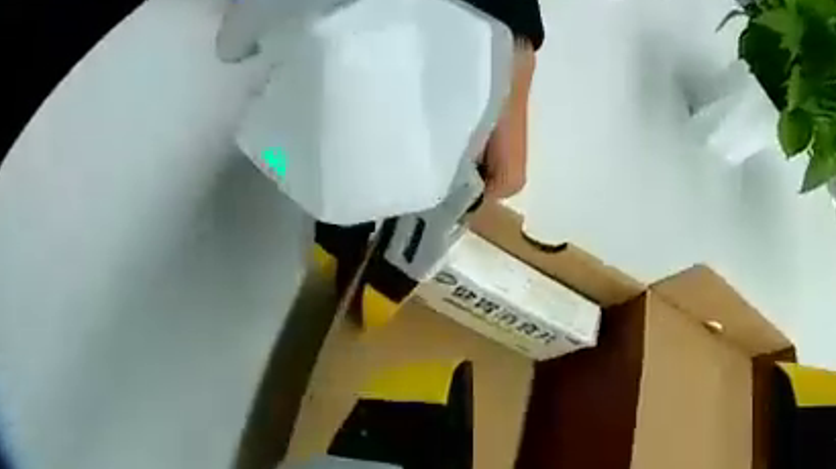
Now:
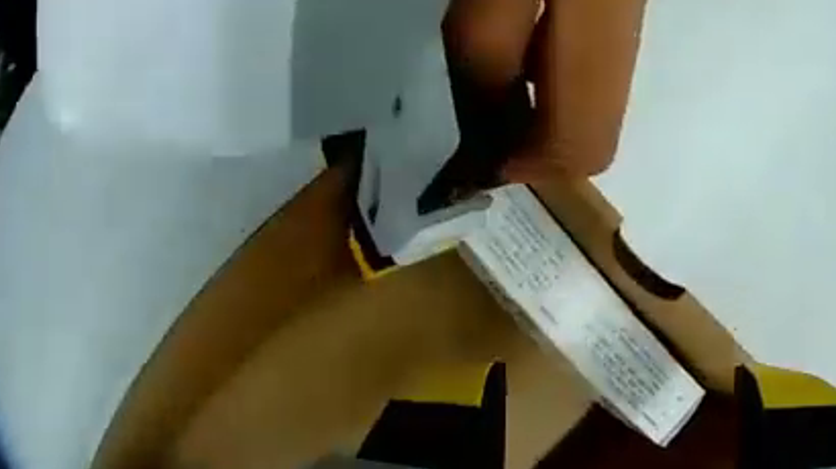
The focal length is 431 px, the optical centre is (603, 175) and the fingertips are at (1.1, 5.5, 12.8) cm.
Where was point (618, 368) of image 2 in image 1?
[550, 306]
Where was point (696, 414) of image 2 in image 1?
[602, 323]
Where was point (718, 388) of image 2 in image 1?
[609, 302]
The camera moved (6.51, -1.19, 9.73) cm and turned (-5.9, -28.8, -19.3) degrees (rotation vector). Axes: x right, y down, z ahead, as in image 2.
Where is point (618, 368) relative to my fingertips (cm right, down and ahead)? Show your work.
Match in image 1: (550, 306)
Lens distortion: small
Without the rotation = (550, 306) rotated by (5.9, 28.8, 19.3) degrees = (734, 275)
Parallax in x = 734 − 618 = 116 px
Pixels from centre = 734 − 603 = 131 px
Depth = (focal length × move right − pixels from centre × move ahead) / parallax = (431 × 6.51 − 131 × 9.73) / 116 = (2805.81 − 1274.63) / 116 = 1531.18 / 116 = 13.2 cm
Right of the camera ≈ 0.5 cm
Down from the camera ≈ 6.4 cm
Offset = (right, down, depth) − fingertips = (0.5, 6.4, 13.2) − (1.1, 5.5, 12.8) = (-0.6, 0.9, 0.4) cm
Would closing now pinch that exact spot? maybe
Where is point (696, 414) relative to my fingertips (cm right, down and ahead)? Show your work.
Match in image 1: (602, 323)
Lens distortion: too large to triangulate
Depth by eye ≈ 15.5 cm
Right of the camera ≈ 3.8 cm
Down from the camera ≈ 9.9 cm
Offset = (right, down, depth) − fingertips = (3.8, 9.9, 15.5) − (1.1, 5.5, 12.8) = (2.7, 4.4, 2.7) cm
Would closing now pinch that exact spot? no
